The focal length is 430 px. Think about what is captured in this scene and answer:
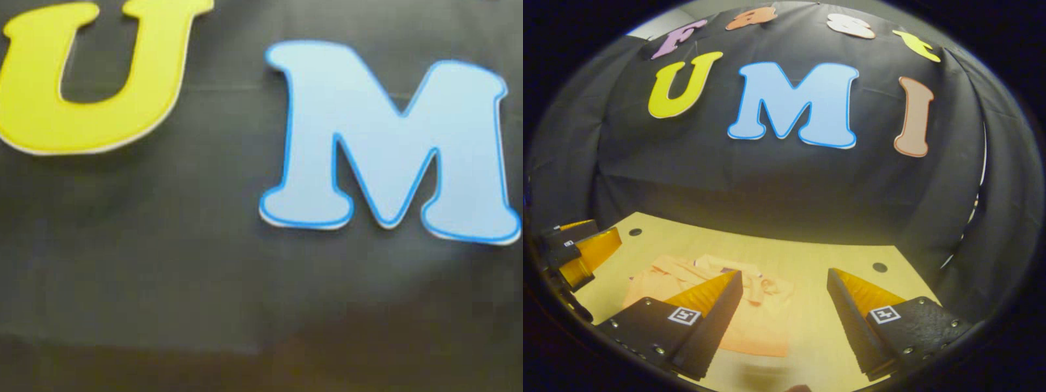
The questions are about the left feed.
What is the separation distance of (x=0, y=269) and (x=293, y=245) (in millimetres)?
417

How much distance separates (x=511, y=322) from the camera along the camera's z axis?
574 millimetres

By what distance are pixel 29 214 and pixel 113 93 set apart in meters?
0.238

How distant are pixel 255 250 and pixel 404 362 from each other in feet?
0.948

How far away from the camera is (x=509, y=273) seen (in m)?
0.585

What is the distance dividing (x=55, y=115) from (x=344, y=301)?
519 millimetres

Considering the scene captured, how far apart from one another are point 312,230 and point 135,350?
0.304 m

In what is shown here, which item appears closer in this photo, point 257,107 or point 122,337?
point 122,337

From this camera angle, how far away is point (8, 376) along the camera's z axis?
466 millimetres

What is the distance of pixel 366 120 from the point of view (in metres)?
0.594

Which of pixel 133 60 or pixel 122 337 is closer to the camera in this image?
pixel 122 337

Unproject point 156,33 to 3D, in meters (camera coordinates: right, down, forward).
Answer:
(-0.158, -0.312, 0.626)

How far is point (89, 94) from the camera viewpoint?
589 millimetres

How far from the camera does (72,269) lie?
1.702ft

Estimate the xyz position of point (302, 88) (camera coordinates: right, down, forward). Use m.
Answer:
(0.061, -0.183, 0.600)

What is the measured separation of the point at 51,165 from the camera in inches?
21.75

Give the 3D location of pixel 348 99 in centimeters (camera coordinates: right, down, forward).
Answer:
(12.8, -16.6, 60.1)

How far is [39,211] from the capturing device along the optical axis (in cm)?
53.4

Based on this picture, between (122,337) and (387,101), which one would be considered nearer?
(122,337)

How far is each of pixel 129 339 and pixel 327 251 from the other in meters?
0.299

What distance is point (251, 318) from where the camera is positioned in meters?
0.533
